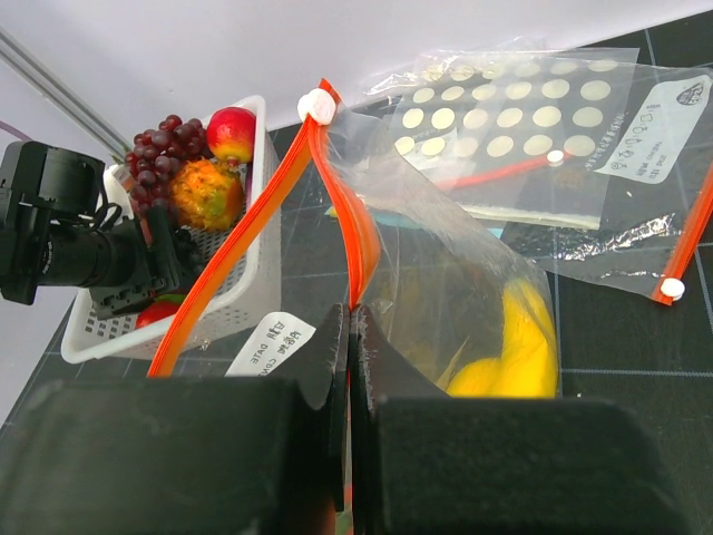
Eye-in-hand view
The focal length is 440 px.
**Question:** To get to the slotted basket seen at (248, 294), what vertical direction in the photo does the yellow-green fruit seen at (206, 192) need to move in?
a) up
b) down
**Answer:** b

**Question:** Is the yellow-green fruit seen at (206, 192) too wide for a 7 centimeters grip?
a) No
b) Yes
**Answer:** b

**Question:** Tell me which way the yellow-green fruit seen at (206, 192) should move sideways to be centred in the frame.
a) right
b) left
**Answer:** a

